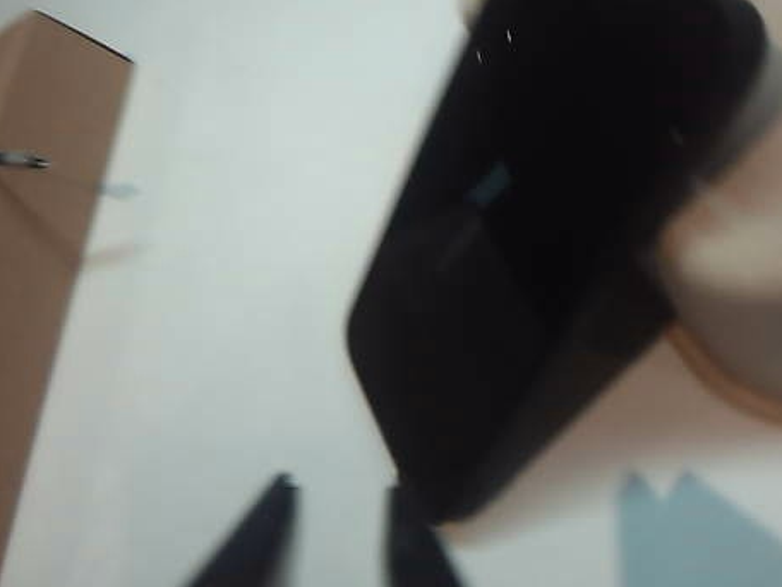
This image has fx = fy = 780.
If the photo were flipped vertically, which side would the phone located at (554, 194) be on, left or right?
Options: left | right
right
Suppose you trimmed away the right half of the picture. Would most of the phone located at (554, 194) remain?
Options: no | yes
no
